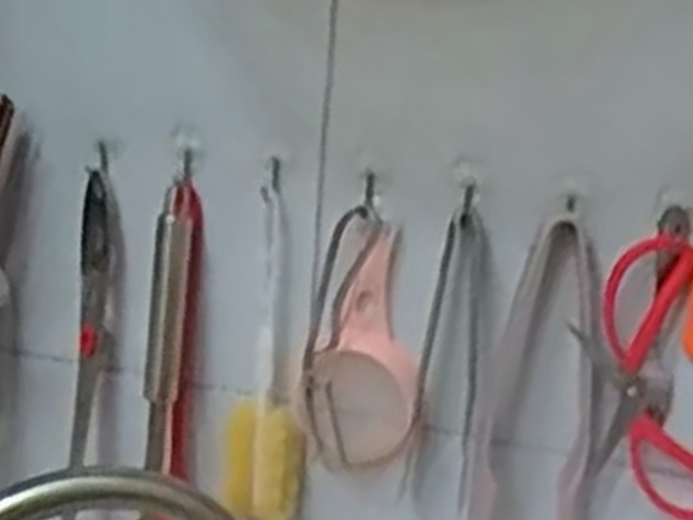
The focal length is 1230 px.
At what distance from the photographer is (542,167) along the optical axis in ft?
2.270

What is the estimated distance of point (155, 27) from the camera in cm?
74.5

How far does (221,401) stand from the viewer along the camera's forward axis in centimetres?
78.9

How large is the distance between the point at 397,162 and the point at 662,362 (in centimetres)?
18.8

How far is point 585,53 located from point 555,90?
0.025 metres

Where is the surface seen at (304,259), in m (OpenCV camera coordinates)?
(-0.026, 0.000, 0.742)

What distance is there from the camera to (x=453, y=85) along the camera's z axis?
2.269 feet

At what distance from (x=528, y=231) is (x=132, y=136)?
0.811ft

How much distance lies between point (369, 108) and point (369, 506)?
0.246 meters

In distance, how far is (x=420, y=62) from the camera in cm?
69.4

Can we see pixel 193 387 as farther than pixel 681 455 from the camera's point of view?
Yes

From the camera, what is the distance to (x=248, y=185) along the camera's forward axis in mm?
743

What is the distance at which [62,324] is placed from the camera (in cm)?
84.2

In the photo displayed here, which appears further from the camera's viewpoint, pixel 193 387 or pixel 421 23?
pixel 193 387

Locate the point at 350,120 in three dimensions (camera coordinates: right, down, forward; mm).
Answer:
(1, -80, 719)

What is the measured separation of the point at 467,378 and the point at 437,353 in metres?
0.023

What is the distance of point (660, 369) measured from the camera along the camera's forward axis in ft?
2.292

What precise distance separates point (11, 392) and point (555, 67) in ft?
1.403

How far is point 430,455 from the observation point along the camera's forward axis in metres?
0.751

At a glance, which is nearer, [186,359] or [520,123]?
[520,123]

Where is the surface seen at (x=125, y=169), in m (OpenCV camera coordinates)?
(-0.137, -0.056, 0.761)
